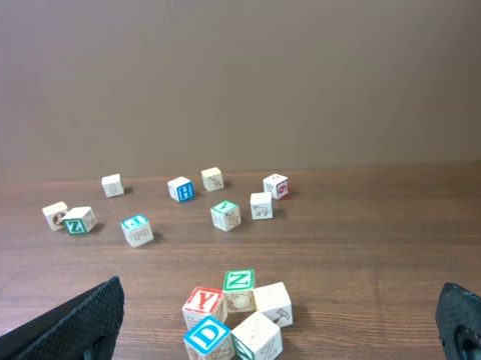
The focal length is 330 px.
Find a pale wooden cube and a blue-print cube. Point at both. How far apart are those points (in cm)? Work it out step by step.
Pale wooden cube: at (258, 333), depth ≈ 27.1 cm
Blue-print cube: at (208, 341), depth ≈ 26.7 cm
Offset across the image ≈ 4.1 cm
Depth offset = 27.1 - 26.7 = 0.4 cm
Distance = √(offset across the image² + depth offset²) = √(4.1² + 0.4²) = 4.1 cm
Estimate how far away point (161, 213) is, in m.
0.522
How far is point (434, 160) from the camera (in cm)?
61.1
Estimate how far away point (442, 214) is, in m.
0.459
